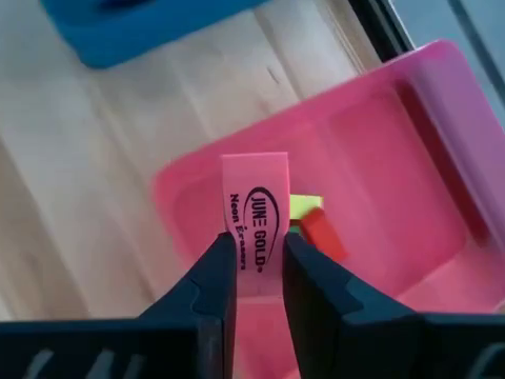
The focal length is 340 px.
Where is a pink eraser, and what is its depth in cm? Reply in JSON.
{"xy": [257, 200], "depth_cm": 10.2}
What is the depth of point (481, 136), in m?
0.275
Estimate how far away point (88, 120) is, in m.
0.257
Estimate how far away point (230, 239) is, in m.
0.100
